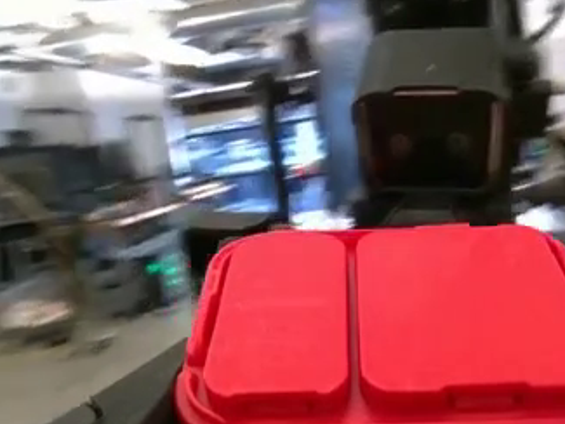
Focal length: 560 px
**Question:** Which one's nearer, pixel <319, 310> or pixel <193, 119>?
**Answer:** pixel <319, 310>

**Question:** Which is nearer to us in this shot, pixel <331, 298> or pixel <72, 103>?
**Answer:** pixel <331, 298>

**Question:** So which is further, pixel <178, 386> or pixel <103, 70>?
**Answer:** pixel <103, 70>

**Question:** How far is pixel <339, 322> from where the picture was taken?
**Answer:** 85 mm

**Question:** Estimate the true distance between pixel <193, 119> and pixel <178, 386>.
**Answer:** 5577 mm

